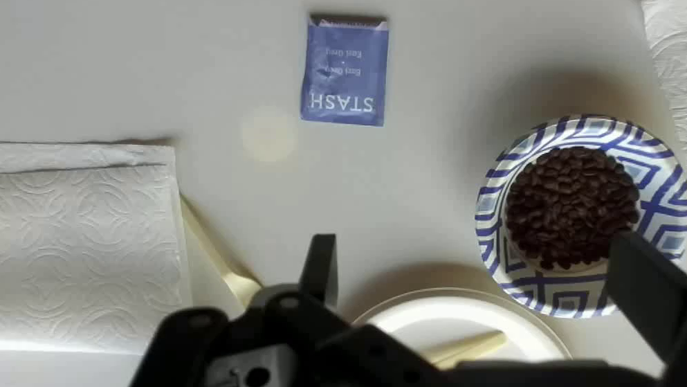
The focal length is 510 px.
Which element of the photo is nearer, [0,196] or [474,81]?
[474,81]

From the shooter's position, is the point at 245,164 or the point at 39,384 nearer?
the point at 245,164

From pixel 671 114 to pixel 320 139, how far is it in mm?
263

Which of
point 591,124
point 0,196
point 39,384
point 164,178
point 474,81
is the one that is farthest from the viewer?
point 39,384

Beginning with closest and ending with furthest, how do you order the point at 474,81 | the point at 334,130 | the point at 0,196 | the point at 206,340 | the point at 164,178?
the point at 206,340, the point at 474,81, the point at 334,130, the point at 164,178, the point at 0,196

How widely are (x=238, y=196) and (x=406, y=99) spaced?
0.524 feet

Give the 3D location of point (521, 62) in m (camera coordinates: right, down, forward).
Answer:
(0.132, -0.097, 0.366)

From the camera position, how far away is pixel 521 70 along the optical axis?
36.8 centimetres

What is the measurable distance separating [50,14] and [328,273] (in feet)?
1.310

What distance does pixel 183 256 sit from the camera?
44.1 cm

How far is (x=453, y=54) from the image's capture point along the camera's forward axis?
0.373 m

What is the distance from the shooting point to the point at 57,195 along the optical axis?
449mm

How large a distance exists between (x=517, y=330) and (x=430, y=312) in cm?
7.2

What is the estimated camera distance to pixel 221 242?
1.439ft

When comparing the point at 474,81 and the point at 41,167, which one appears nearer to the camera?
the point at 474,81

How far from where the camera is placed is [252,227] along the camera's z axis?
431 millimetres

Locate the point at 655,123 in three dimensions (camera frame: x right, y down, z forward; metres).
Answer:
(0.230, -0.052, 0.359)

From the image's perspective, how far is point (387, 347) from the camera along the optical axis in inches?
3.64

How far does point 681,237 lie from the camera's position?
34.5 centimetres

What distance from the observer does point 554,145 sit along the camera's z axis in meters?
0.372

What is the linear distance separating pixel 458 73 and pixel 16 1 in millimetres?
352

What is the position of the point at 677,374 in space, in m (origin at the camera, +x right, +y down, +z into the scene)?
(0.055, 0.030, 0.080)

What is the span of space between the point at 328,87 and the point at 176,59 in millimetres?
124
